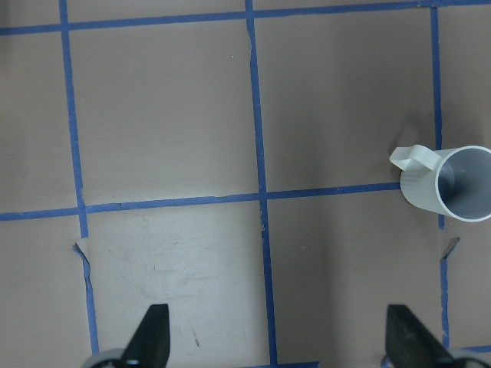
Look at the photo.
**Question:** How far does the cup sit to either side of the jaws? Use centimetres.
**Answer:** 25.6 cm right.

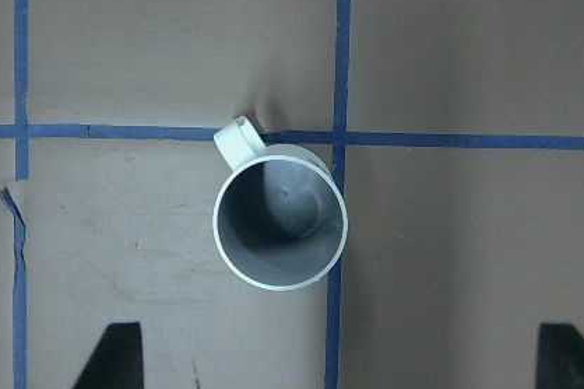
**Question:** How far does the cup at 278,214 sit to either side of the jaws? Use centimetres.
**Answer:** 1.7 cm left.

